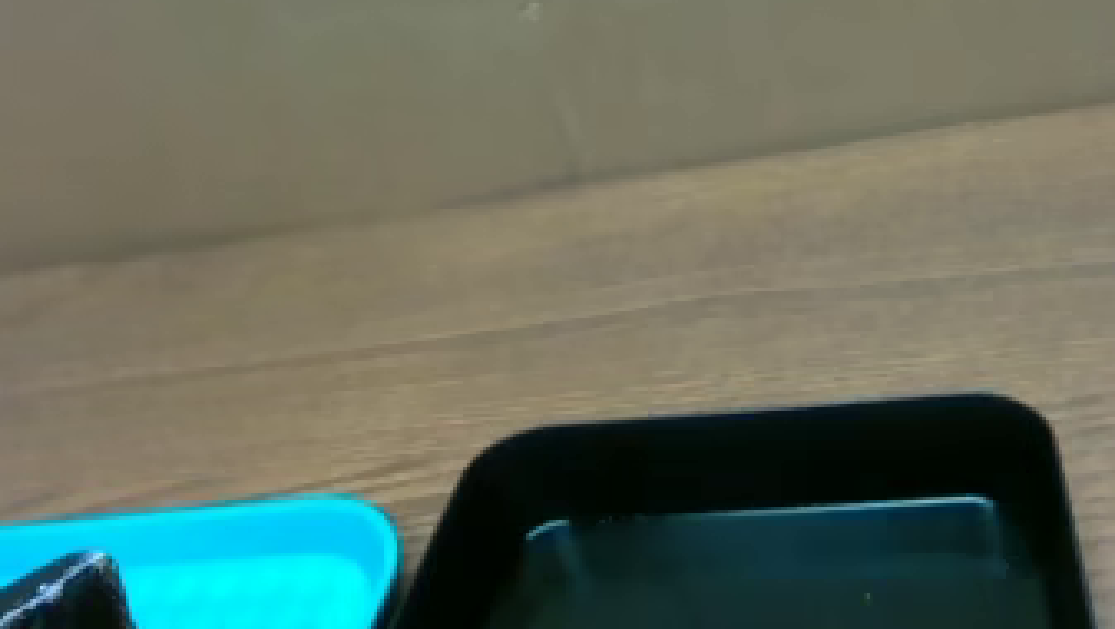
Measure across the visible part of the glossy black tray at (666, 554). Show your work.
Actual span ~ 19.0 cm
Opposite edges: (401, 607), (1090, 607)
Apparent span = 1090 - 401 = 689 px
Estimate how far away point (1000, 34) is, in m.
0.577
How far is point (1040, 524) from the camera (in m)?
0.316
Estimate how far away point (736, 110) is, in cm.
61.9
